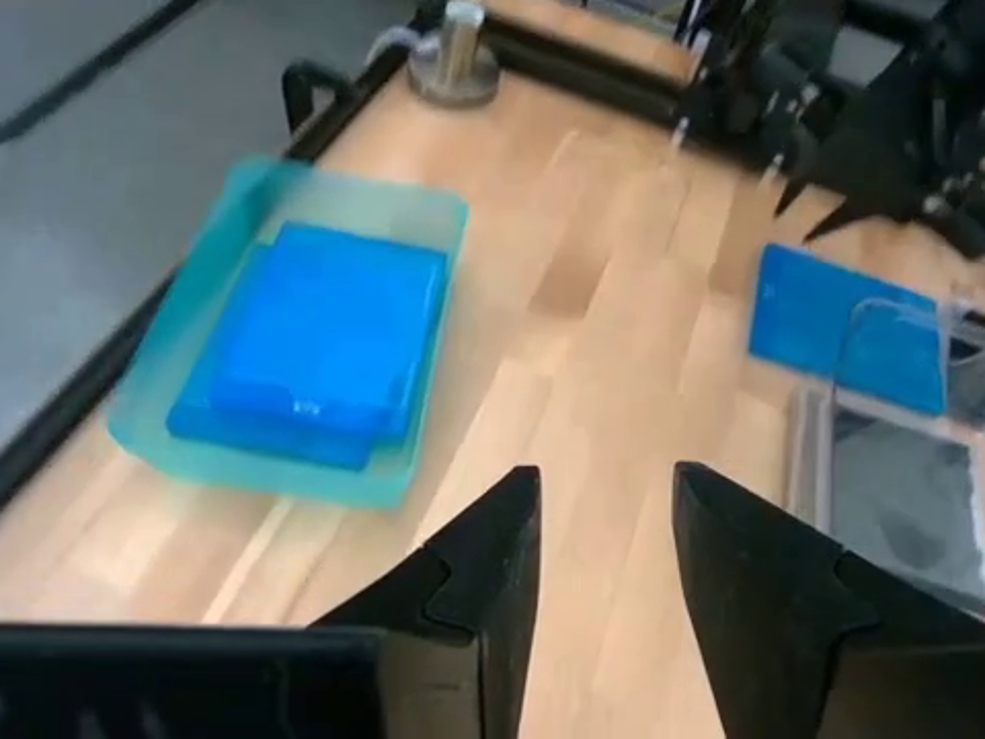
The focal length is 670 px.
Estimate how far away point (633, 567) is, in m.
0.467
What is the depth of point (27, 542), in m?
0.407
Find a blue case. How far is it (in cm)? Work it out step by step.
Location: (881, 360)
Edges: (757, 295), (939, 357)
Apparent size = sqrt((939 - 757)^2 + (357 - 295)^2) = 192 px
Actual size ≈ 18.0 cm
Distance from the camera = focal length * actual size / apparent size = 670 * 18.0 / 192 = 62.8 cm
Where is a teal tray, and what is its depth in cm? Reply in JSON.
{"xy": [276, 191], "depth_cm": 54.0}
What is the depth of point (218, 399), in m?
0.447
